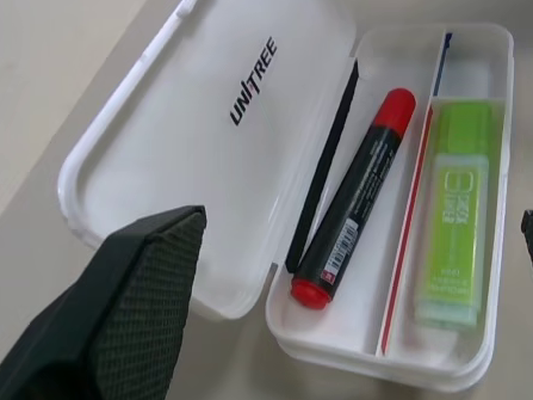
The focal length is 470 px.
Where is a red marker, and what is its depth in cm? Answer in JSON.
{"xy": [317, 277], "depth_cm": 18.3}
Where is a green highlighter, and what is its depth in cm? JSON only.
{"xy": [447, 297], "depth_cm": 17.2}
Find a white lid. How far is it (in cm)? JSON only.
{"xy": [163, 146], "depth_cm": 15.5}
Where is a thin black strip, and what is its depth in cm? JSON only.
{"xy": [330, 146], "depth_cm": 24.0}
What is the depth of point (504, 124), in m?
0.216
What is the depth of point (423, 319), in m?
0.173
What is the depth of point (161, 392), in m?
0.076
